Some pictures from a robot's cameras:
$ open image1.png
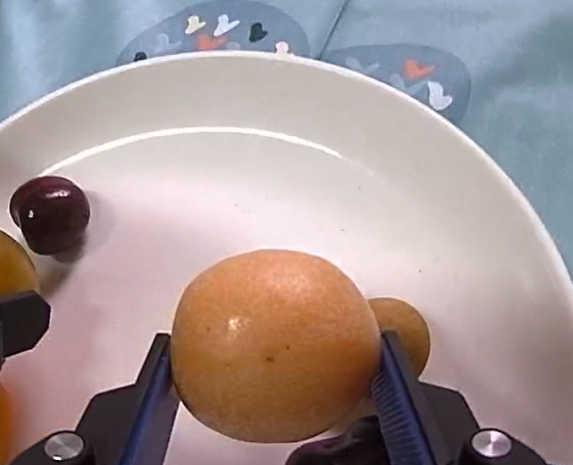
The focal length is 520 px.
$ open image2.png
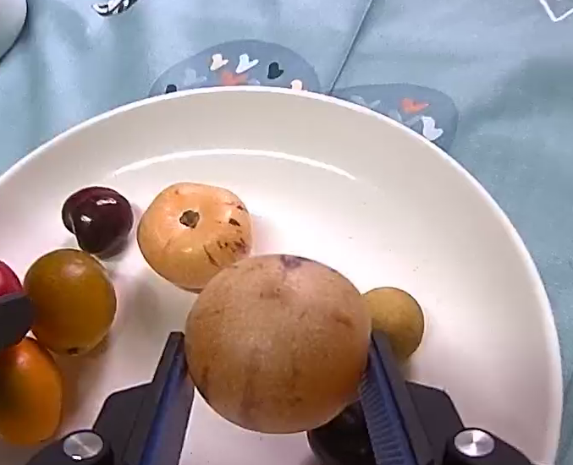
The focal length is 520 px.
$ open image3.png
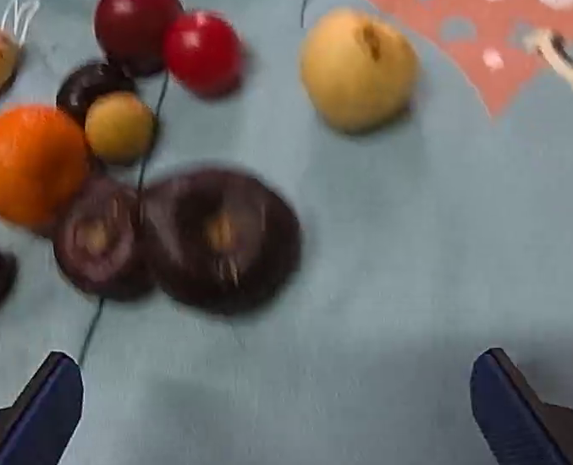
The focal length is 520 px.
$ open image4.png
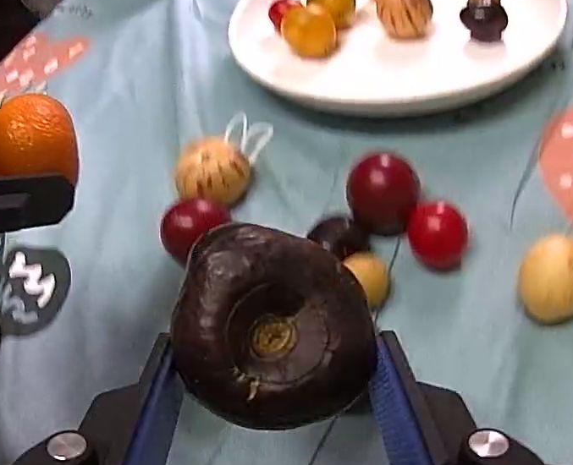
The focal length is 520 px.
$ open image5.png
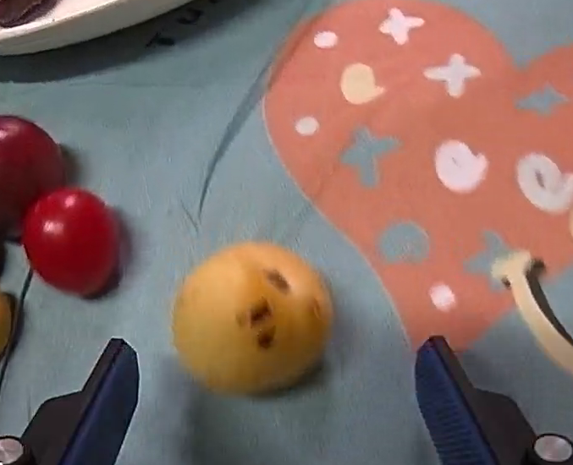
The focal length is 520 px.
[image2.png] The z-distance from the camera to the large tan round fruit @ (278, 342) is 9.8 centimeters.
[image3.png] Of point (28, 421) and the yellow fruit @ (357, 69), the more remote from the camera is the yellow fruit @ (357, 69).
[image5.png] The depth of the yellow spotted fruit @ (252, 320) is 10.9 centimeters.
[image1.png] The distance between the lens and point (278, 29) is 24.4 centimeters.
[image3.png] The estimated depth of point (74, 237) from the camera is 16.1 centimeters.
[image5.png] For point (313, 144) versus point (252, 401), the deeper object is point (313, 144).
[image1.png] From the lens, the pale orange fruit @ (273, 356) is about 9.7 centimeters away.
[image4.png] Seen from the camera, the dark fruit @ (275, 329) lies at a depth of 10.9 centimeters.
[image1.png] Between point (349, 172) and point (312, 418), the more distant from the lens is point (349, 172).
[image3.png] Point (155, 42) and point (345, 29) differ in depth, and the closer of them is point (345, 29).
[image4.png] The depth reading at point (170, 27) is 45.6 centimeters.
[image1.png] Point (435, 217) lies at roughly 16.3 centimeters from the camera.
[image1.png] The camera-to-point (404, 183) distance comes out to 17.0 centimeters.
